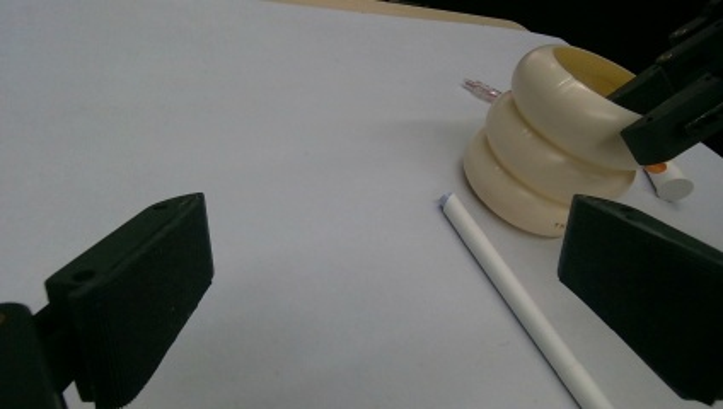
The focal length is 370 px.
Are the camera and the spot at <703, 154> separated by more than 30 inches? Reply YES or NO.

NO

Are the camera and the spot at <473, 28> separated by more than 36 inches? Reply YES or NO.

NO

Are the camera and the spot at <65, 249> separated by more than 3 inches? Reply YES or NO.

YES

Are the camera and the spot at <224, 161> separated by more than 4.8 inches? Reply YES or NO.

YES

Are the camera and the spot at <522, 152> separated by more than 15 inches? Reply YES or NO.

NO

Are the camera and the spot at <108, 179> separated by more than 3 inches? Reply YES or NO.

YES

